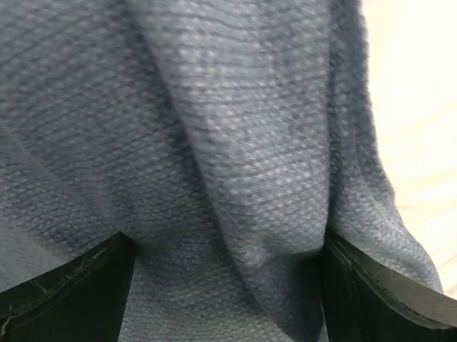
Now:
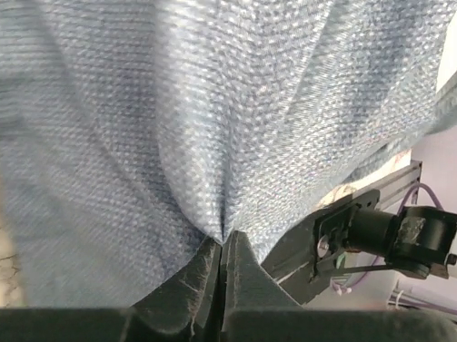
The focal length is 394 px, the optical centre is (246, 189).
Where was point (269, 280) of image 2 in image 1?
on the gripper
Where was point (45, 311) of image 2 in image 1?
on the gripper
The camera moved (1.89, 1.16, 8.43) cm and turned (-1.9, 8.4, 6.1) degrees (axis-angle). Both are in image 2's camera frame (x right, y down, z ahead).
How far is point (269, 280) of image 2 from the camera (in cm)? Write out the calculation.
In image 1: it moves with the camera, so can't triangulate
Depth ~ 9.4 cm
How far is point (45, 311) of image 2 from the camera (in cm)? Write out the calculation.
In image 1: it moves with the camera, so can't triangulate
Depth ~ 3.4 cm
